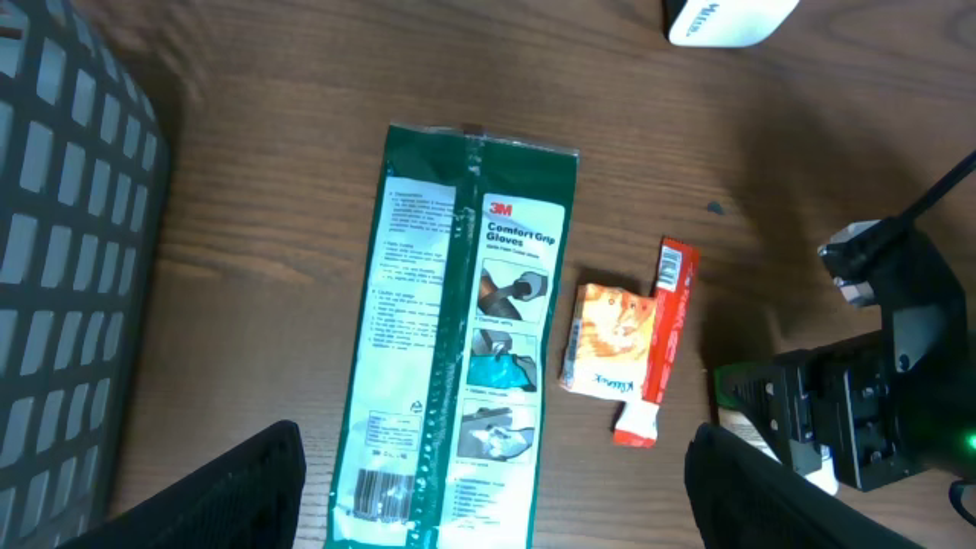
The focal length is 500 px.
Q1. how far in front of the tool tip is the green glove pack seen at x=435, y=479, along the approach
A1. Close to 15.9 centimeters.

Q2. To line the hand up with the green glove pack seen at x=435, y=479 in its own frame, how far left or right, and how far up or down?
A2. You'd move 3.6 centimeters to the left and 18.9 centimeters down.

